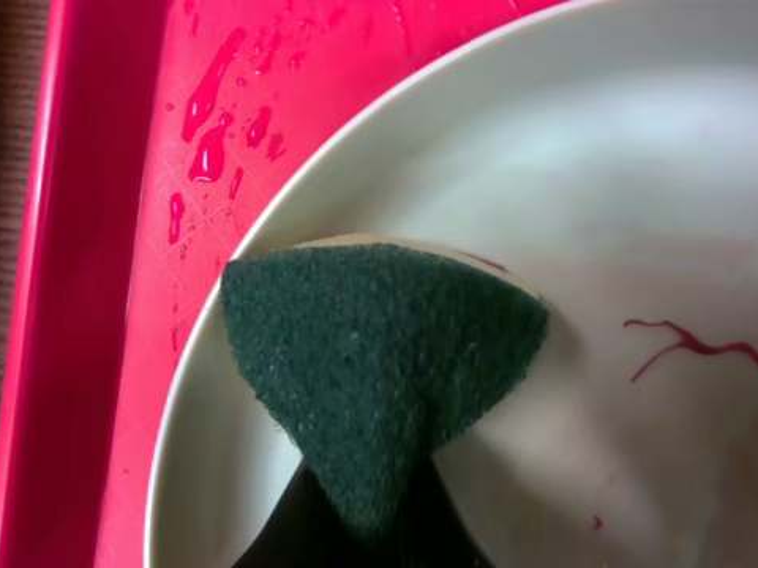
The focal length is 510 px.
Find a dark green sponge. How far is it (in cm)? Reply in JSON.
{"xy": [386, 355], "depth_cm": 7.4}
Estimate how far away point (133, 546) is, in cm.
10.4
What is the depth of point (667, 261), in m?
0.092
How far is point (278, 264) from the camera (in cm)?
8.1
